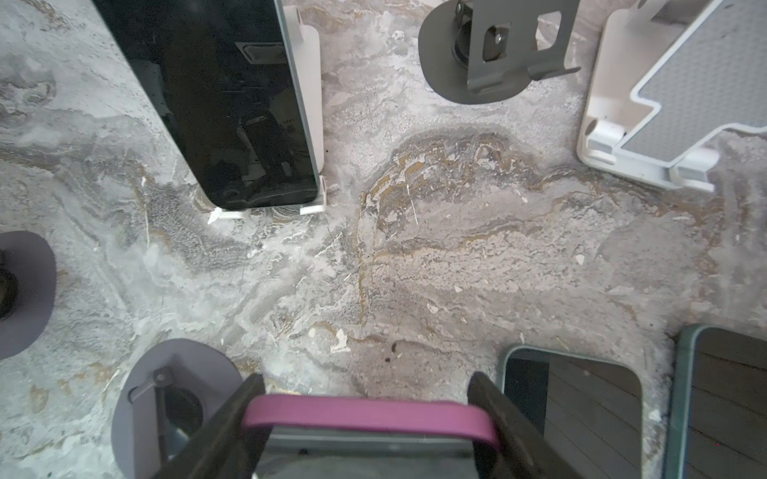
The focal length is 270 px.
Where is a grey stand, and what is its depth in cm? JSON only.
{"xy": [483, 60], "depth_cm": 15.2}
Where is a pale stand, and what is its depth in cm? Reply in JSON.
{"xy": [677, 80], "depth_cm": 12.8}
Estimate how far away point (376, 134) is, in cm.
18.9
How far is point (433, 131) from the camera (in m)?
0.186
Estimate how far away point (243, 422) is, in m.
0.072
